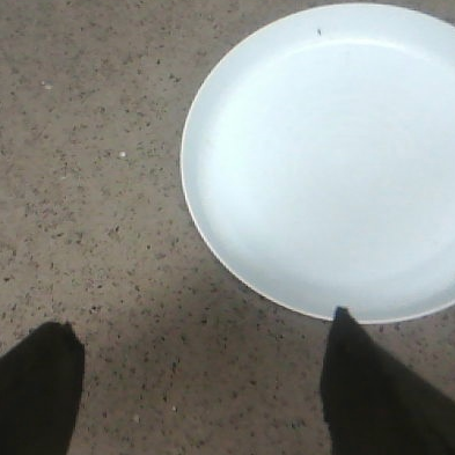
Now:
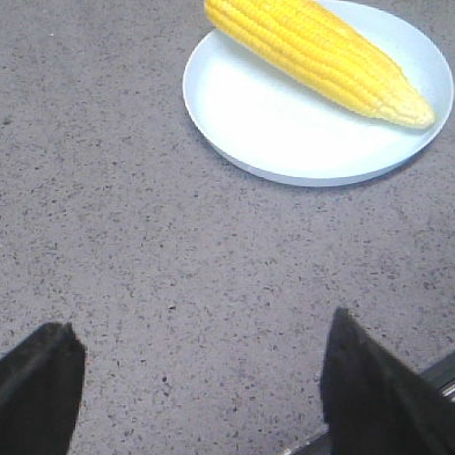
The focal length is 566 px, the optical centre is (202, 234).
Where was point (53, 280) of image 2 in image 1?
hidden
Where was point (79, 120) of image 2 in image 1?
[52, 202]
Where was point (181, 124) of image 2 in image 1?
[180, 207]
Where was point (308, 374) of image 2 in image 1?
out of view
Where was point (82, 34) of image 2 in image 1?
[45, 54]
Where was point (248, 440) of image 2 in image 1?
out of view
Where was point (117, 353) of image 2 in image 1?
out of view
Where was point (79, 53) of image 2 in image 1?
[43, 88]
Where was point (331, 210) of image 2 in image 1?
hidden
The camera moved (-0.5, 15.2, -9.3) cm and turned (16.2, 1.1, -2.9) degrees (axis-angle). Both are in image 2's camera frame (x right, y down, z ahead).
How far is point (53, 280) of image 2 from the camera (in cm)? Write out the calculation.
In image 1: hidden, so can't triangulate
Estimated depth ≈ 33.7 cm
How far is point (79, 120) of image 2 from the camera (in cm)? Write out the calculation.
In image 1: (52, 202)
Lens distortion: small
Corrected for the turn = (52, 202) rotated by (-16.2, -1.1, 2.9) degrees = (34, 356)
Shift in y = 356 - 120 = 236 px
Pixels from centre = 356 - 234 = 122 px
Depth = (focal length · move down - pixels from centre · move ahead) / shift = (566 · 15.2 - 122 · (-9.3)) / 236 = (8603.2 - (-1134.6)) / 236 = 9737.8 / 236 = 41.3 cm
